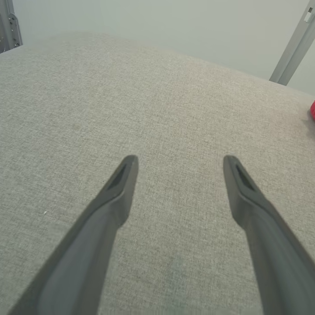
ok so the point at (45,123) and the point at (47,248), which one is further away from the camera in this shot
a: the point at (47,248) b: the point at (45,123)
b

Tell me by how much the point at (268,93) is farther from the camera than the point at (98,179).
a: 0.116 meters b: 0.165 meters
b

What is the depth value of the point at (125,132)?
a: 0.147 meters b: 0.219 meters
b

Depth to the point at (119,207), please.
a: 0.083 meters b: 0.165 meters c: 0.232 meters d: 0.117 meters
a

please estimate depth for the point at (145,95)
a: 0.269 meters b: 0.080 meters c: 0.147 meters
a

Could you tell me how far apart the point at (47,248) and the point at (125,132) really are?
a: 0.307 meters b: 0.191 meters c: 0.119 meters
c

